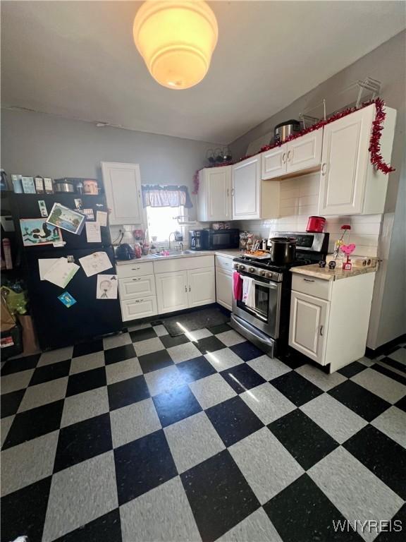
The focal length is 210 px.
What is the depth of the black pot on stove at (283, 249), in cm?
207.8
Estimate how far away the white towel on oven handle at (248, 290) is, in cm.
238.3
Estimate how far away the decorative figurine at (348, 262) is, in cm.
183.7
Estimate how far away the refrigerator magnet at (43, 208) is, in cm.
213.5
